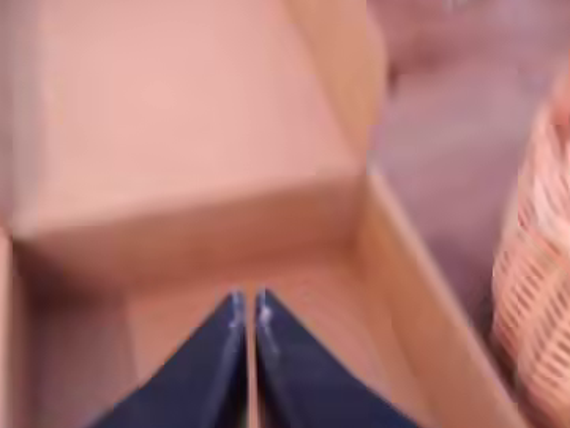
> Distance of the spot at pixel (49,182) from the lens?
Roughly 358 mm
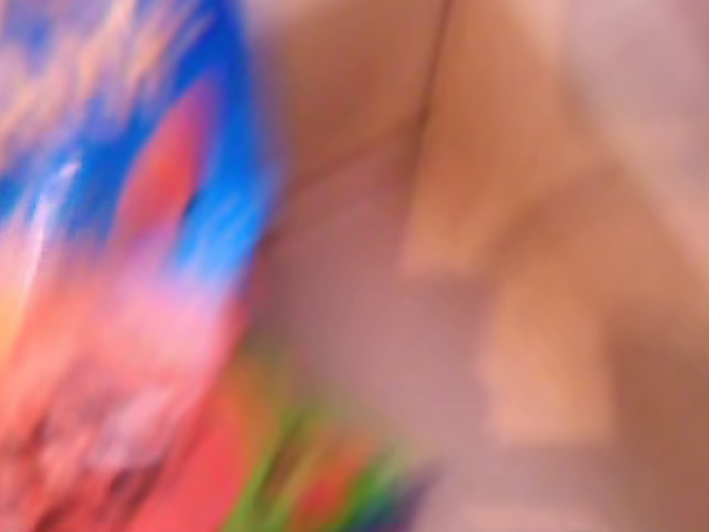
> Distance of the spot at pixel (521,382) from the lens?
Roughly 192 mm
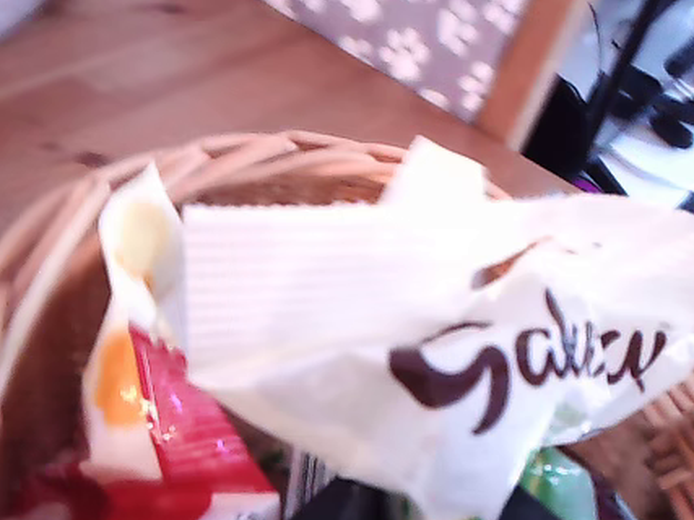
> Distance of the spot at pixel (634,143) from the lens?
Roughly 1189 mm
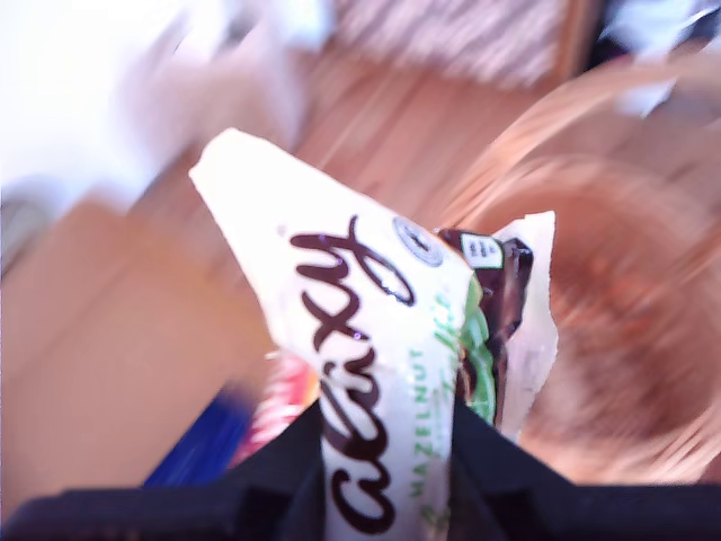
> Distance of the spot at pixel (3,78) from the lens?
Roughly 429 mm
